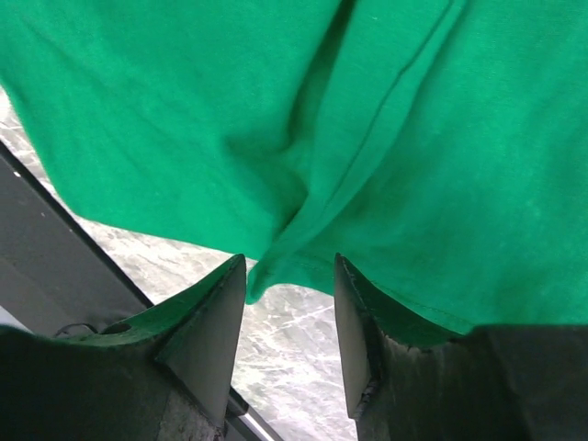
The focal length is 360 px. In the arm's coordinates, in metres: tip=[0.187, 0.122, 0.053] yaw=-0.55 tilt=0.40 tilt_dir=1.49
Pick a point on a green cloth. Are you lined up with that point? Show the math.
Green cloth: pixel (405, 137)
Going straight down, the gripper lands at: (298, 236)
Gap right in the picture ≈ 0.042 m
Gap up in the picture ≈ 0.046 m
Picture right, in the arm's axes = (cos(yaw), sin(yaw)) = (cos(-0.55), sin(-0.55)) = (0.853, -0.523)
Picture up, in the arm's axes = (-sin(yaw), cos(yaw)) = (0.523, 0.853)
Move = gap right × picture right + gap up × picture up = 0.042 × (0.853, -0.523) + 0.046 × (0.523, 0.853) = (0.060, 0.017) m
Goal = tip + move = (0.187, 0.122) + (0.060, 0.017) = (0.247, 0.139) m
Length of the move = √(0.060² + 0.017²) = 0.062 m
Lined up (within 0.02 m)? 0.062 ≥ 0.02, so no
